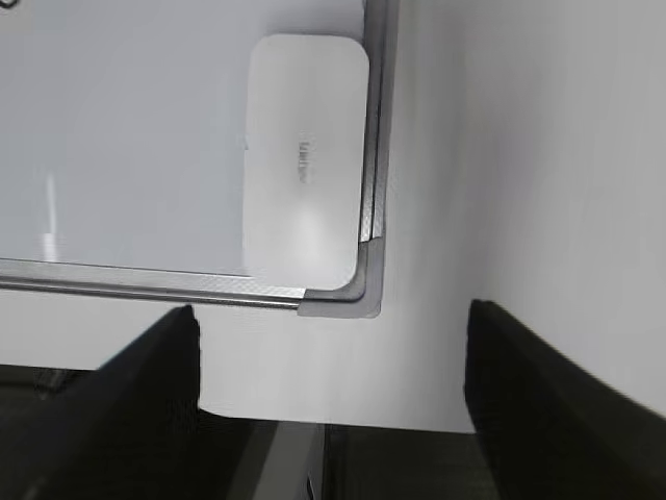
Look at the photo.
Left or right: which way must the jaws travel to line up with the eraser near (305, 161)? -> Left
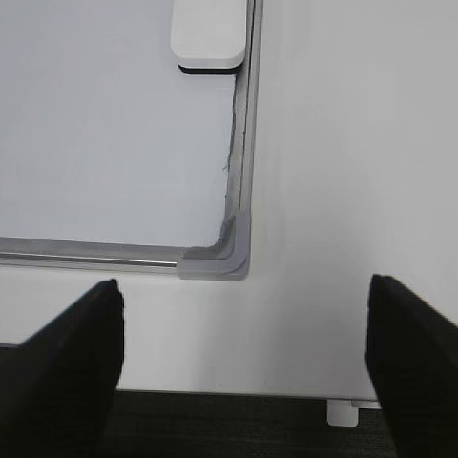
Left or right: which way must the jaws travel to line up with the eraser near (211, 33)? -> Left
